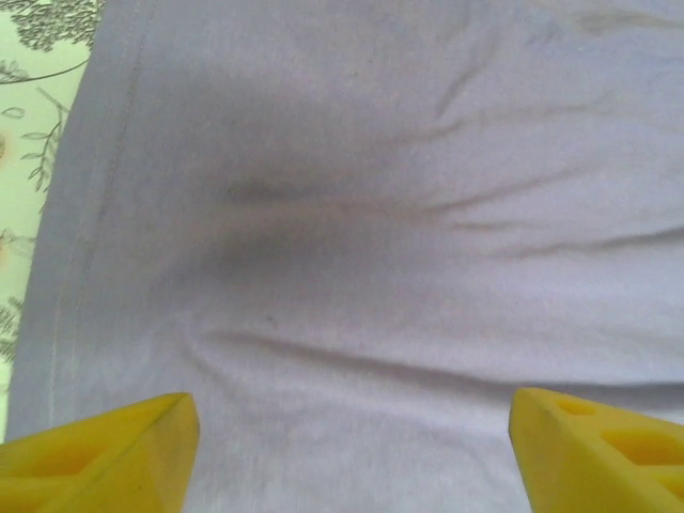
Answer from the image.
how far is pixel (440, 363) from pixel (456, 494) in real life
about 56 mm

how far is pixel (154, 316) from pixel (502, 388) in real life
about 154 mm

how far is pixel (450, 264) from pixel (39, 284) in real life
about 169 mm

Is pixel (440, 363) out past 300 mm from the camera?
no

